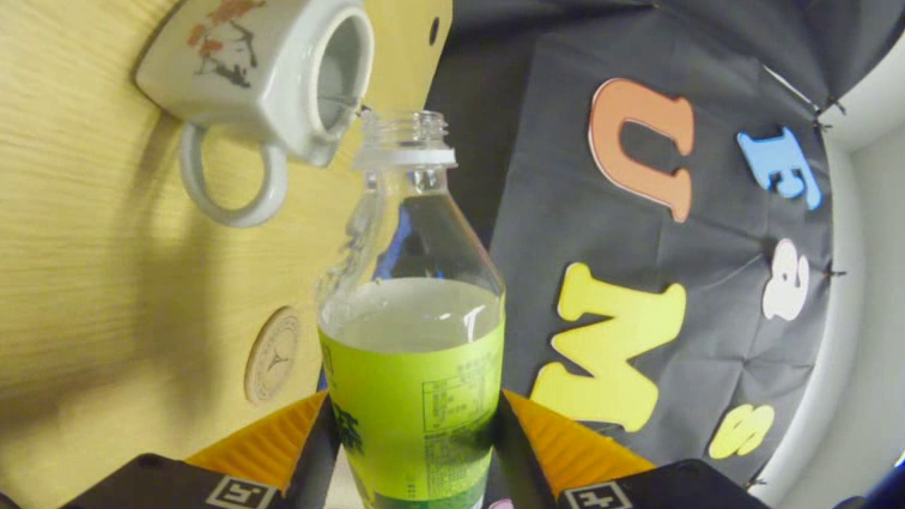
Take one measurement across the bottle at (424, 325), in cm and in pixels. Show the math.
True span ≈ 5.4 cm
Edges: (319, 325), (503, 325)
Span in the image = 503 − 319 = 184 px
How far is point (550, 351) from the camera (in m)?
0.665
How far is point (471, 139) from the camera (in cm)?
73.1
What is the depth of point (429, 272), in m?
0.104
